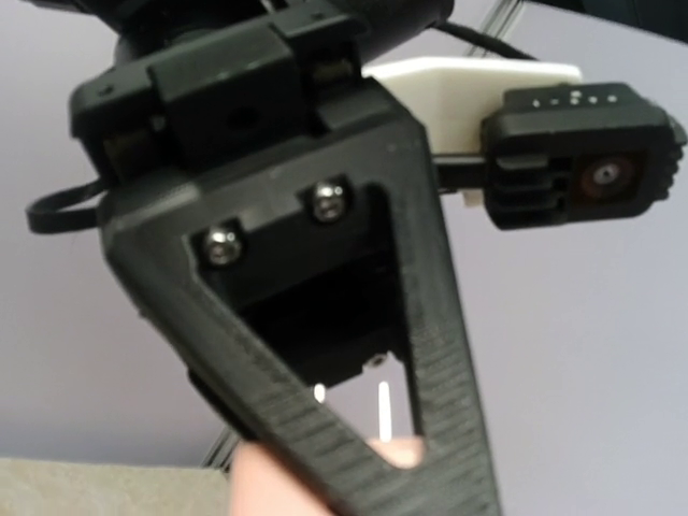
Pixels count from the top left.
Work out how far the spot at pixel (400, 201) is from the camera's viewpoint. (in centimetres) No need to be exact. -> 9 cm
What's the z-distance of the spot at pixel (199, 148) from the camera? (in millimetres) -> 100 mm
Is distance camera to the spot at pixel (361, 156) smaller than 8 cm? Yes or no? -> no
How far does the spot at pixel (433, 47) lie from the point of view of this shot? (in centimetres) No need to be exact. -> 79 cm
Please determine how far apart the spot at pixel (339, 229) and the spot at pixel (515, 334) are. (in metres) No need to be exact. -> 0.66 m
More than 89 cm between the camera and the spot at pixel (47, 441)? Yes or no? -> no
